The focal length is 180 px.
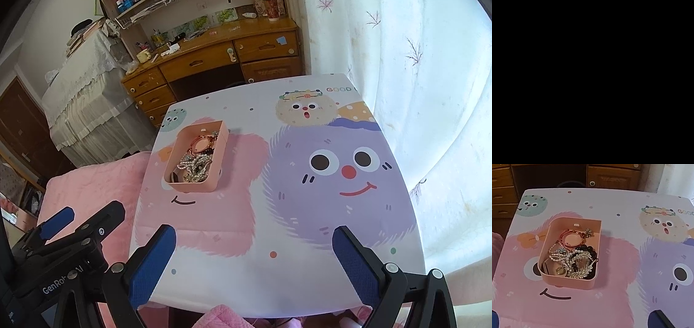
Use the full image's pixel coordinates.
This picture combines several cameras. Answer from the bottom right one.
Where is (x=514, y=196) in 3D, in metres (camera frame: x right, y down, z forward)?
(-0.566, -0.370, 1.179)

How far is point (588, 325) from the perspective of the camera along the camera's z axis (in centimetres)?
33.5

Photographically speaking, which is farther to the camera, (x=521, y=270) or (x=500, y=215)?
(x=500, y=215)

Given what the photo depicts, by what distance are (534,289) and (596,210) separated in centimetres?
31.2

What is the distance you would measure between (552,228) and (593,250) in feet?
0.393

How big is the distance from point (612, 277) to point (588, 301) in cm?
8.2

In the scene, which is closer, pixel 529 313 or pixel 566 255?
pixel 529 313

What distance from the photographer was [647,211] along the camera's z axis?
1.880ft

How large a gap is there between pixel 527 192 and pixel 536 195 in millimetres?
46

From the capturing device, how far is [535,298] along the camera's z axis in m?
0.362

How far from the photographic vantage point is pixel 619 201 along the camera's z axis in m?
0.595

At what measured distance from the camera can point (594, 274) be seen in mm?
384

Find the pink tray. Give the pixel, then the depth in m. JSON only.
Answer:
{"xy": [590, 284], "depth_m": 0.365}

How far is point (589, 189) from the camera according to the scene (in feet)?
2.067

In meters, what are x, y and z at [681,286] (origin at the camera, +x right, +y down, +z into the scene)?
(0.227, 0.099, 0.402)

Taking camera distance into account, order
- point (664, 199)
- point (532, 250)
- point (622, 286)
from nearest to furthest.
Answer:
point (622, 286)
point (532, 250)
point (664, 199)

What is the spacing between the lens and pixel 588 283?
0.364 metres

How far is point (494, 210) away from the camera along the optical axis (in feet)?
4.159
